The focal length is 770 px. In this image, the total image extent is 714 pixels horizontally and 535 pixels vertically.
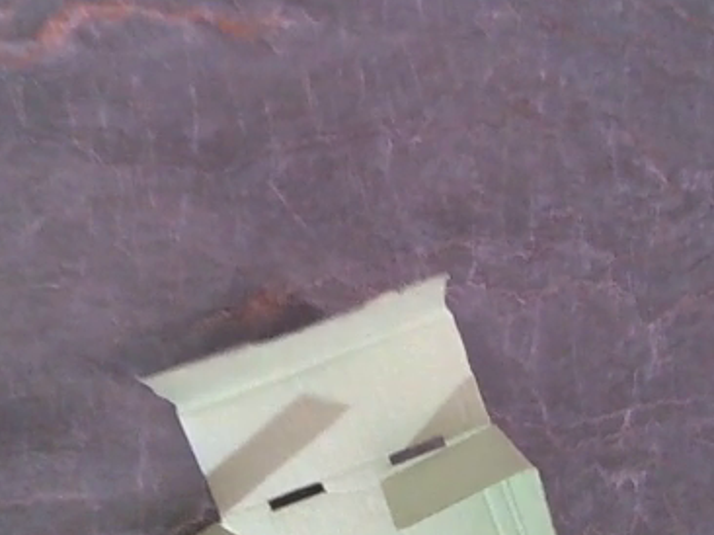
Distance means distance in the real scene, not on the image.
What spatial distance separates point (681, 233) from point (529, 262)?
10.4 centimetres

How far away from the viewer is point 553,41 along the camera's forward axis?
353 millimetres

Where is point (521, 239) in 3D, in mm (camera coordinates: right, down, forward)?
(72, -12, 339)

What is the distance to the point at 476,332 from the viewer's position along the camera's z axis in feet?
1.065

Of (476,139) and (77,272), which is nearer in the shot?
(77,272)

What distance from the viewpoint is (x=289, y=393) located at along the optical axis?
0.264 metres

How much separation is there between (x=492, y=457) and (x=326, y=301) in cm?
8.4

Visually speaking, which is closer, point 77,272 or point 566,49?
point 77,272

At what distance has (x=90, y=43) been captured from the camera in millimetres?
249

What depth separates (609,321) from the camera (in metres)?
0.365

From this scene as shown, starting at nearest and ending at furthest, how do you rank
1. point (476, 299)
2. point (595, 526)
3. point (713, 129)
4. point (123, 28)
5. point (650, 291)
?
point (123, 28)
point (476, 299)
point (595, 526)
point (650, 291)
point (713, 129)

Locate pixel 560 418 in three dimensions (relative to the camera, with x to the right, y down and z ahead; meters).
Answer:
(0.092, 0.068, 0.347)

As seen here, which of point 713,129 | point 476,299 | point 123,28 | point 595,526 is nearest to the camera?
point 123,28

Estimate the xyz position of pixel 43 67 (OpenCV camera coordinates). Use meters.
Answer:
(-0.099, -0.063, 0.241)

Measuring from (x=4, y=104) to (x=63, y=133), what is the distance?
0.062 ft

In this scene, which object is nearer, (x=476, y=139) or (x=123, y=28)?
(x=123, y=28)

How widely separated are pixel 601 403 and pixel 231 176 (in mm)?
206

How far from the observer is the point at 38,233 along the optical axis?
0.238 metres

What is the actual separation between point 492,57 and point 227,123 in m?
0.128

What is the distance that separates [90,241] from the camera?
246 millimetres

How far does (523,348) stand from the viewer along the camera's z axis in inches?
13.30

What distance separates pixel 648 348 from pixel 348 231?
177mm

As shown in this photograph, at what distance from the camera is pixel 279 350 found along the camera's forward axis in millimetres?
262
